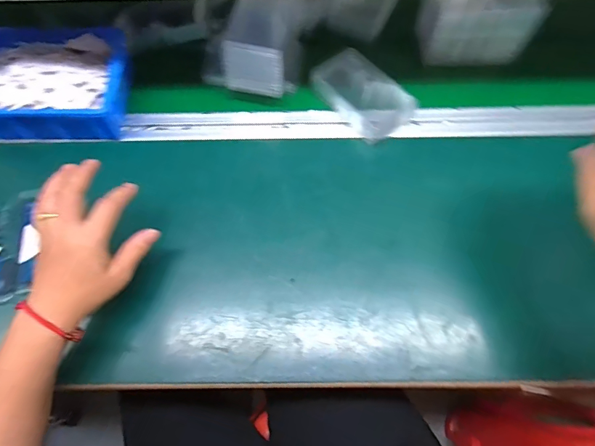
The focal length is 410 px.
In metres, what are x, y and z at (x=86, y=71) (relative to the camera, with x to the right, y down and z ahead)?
(-0.258, -0.185, 0.500)

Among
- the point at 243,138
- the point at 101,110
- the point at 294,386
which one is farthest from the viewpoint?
the point at 243,138

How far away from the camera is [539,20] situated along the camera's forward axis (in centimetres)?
52.3

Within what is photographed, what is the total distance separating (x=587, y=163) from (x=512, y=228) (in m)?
0.151

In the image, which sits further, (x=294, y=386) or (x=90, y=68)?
(x=90, y=68)

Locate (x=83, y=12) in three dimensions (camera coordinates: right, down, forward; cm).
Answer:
(-30.3, -29.6, 57.8)

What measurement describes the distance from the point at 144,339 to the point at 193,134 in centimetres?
26.8

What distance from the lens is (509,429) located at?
2.744ft

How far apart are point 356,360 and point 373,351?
0.070 feet

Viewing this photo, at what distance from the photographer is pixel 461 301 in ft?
1.498

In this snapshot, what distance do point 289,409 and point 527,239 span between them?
1.266 feet

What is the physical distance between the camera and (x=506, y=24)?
0.532 m

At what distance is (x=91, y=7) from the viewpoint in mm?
581

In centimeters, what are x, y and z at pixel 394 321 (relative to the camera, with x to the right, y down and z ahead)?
(10.7, 11.0, 45.4)

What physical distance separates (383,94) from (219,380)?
39.9 cm

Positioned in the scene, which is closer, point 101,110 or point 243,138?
point 101,110

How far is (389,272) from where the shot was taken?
18.59 inches

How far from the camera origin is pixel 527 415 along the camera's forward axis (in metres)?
0.799

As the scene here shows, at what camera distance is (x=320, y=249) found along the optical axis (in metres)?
0.479

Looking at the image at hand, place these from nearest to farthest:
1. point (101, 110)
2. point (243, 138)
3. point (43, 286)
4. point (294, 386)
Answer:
1. point (43, 286)
2. point (294, 386)
3. point (101, 110)
4. point (243, 138)

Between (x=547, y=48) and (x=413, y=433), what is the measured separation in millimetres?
780

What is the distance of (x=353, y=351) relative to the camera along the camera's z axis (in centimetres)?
44.1
